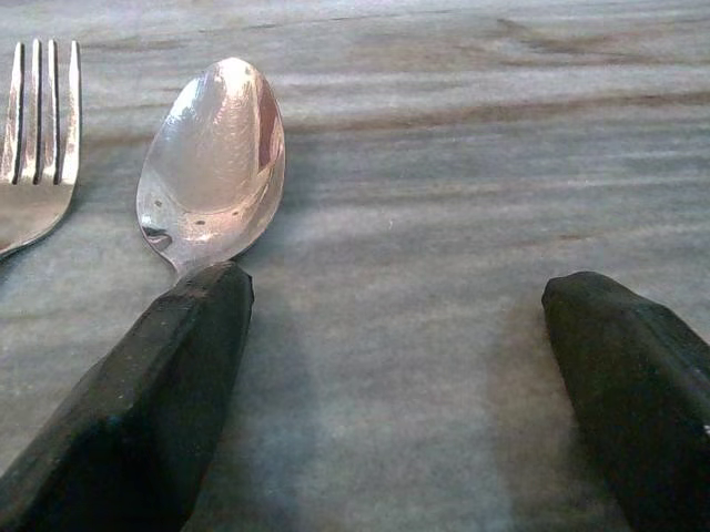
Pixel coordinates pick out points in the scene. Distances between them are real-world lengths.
Euclidean distance the point at <490, 435> to the point at <313, 146> - 9.9 cm.
the point at <226, 212> camera range - 11.2 cm.
the point at <191, 507> depth estimate - 6.8 cm.
